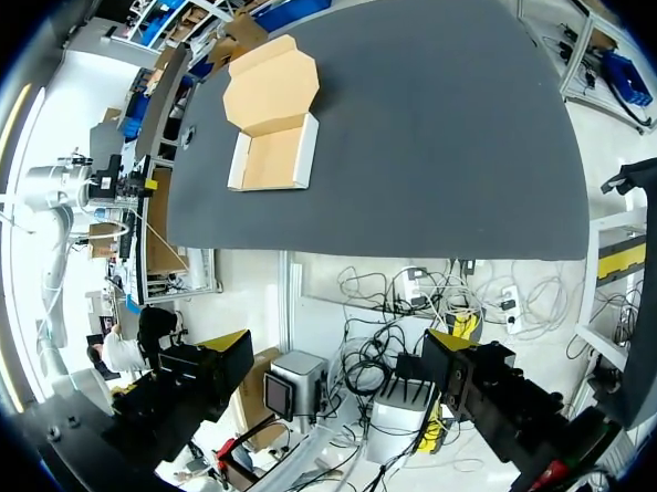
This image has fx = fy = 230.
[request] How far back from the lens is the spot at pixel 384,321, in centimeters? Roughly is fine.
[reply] Around 102 cm
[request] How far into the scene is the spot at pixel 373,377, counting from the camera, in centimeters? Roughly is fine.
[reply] Around 100 cm
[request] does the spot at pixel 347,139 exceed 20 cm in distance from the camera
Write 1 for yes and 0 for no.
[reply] 1
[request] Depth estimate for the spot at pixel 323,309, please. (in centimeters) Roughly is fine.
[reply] Around 117 cm
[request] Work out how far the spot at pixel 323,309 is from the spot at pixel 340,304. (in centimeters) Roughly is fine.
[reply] Around 10 cm
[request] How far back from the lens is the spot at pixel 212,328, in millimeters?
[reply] Around 1798 mm
